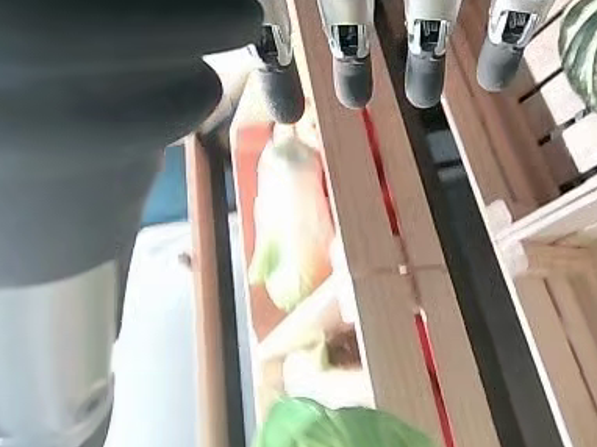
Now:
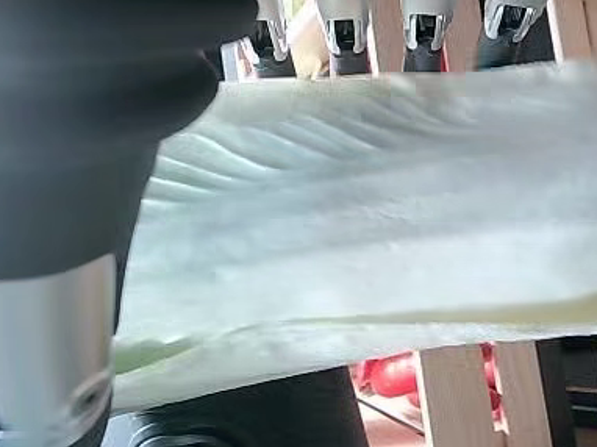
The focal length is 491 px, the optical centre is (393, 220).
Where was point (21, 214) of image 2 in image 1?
on the gripper
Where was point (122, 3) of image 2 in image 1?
on the gripper
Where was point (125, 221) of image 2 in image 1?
on the gripper
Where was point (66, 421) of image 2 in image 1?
on the gripper
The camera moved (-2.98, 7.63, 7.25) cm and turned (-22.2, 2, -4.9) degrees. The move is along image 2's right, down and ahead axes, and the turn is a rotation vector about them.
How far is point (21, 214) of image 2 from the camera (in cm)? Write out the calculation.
Match in image 1: it moves with the camera, so can't triangulate
Estimated depth ≈ 5.1 cm
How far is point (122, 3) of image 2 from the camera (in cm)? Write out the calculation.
Match in image 1: it moves with the camera, so can't triangulate
Estimated depth ≈ 4.7 cm
